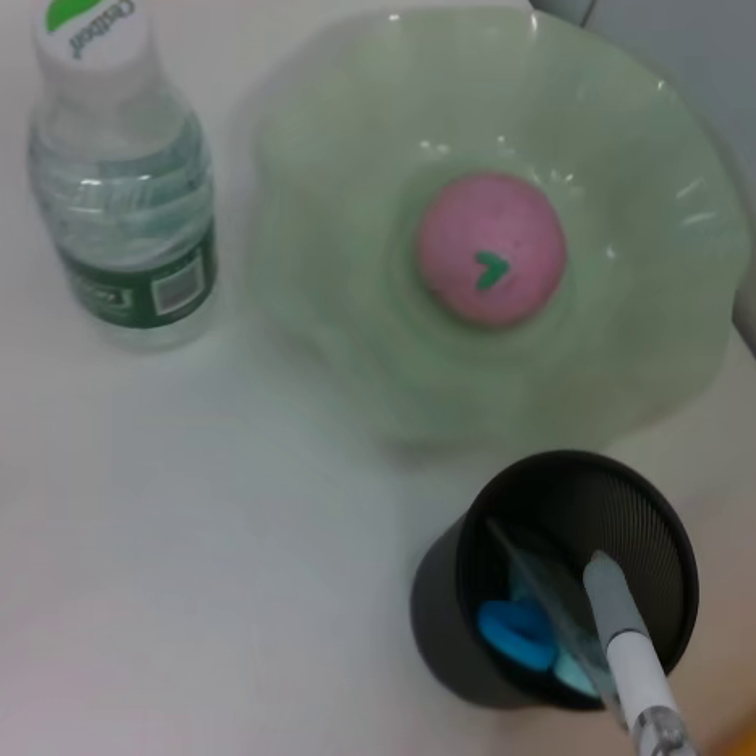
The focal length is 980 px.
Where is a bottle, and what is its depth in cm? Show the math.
Location: (122, 180)
Edge pixels: (35, 191), (204, 143)
Span in the image = √((204 - 35)² + (191 - 143)²) = 176 px
Real span ≈ 5.7 cm
Distance = focal length × real span / span in the image = 980 × 5.7 / 176 = 31.7 cm
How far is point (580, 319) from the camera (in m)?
0.467
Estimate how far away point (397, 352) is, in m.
0.444
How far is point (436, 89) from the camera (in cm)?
46.1
